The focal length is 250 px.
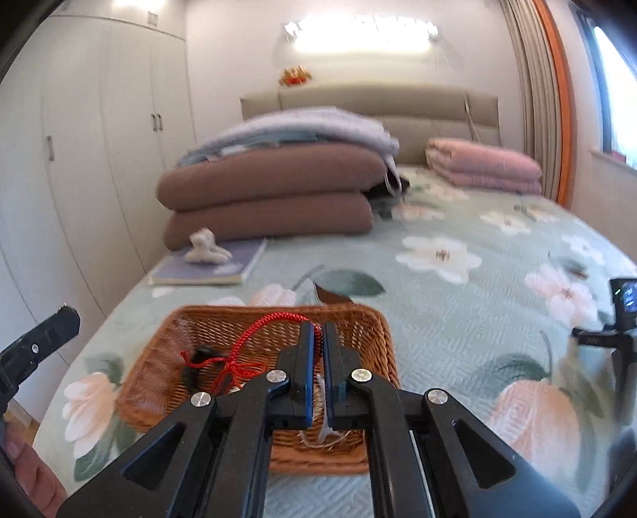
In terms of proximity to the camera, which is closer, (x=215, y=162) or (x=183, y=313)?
(x=183, y=313)

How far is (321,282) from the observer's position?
449mm

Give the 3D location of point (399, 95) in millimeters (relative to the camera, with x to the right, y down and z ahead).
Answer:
(546, -1122, 1271)

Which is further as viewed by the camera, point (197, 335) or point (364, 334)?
point (197, 335)

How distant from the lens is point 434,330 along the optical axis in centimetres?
31.2

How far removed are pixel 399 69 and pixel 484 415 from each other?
197.3 cm

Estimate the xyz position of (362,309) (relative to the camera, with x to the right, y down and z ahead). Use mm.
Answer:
(52, 51, 281)

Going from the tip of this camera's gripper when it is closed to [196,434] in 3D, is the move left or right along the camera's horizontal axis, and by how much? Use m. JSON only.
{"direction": "left", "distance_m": 0.034}

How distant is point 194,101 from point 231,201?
169.7 centimetres

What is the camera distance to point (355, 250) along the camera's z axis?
1.786 ft

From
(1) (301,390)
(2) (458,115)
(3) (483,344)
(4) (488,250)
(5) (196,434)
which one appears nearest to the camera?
(5) (196,434)

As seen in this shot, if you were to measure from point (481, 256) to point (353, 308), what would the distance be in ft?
1.266

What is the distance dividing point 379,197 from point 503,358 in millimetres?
707

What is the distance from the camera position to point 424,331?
0.315 m

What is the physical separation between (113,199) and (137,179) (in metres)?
0.236

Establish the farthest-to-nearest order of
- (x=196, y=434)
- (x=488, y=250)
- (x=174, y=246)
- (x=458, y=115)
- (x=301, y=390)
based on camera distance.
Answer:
(x=458, y=115) > (x=174, y=246) > (x=488, y=250) > (x=301, y=390) > (x=196, y=434)

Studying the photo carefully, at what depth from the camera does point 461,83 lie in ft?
4.060

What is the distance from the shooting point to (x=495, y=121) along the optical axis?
48.27 inches

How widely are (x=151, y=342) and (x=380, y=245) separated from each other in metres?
0.493

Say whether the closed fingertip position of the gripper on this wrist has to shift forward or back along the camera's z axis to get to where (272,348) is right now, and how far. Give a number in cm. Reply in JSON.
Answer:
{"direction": "forward", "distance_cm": 17.0}

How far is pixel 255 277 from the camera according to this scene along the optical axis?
488mm

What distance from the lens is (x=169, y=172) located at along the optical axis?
583 millimetres

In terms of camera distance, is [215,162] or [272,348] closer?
[272,348]

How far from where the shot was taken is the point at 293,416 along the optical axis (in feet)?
0.208

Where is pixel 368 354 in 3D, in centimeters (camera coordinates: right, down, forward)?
(5.7, 9.9, 25.8)

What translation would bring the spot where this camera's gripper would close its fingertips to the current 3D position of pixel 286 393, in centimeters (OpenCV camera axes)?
(-1.1, 0.6, -5.6)

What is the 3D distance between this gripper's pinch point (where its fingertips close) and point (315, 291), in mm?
300
